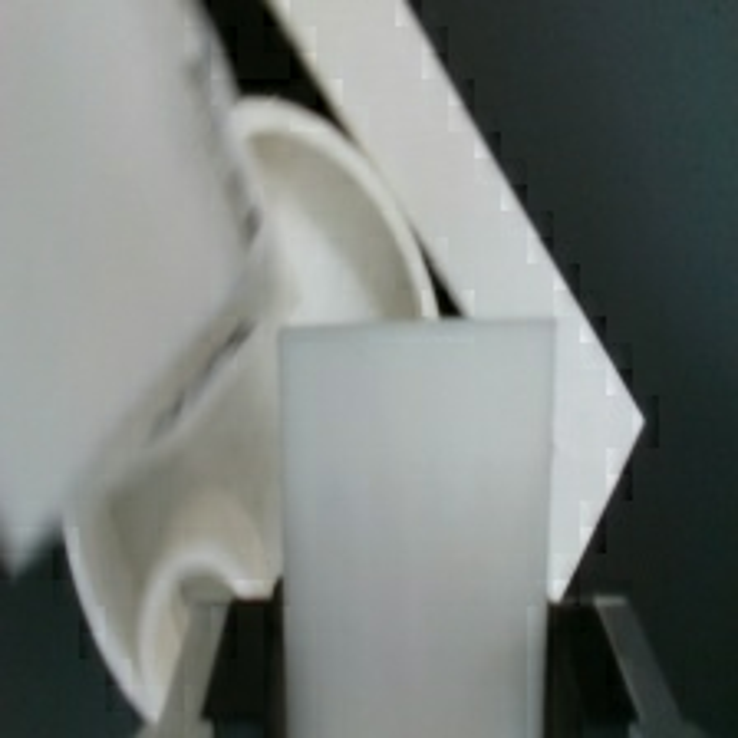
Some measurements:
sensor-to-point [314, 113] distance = 0.15 m
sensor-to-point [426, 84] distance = 0.13 m
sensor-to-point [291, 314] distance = 0.15 m
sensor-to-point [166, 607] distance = 0.15 m
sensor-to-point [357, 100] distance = 0.13 m
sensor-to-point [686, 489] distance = 0.19 m
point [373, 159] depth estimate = 0.13 m
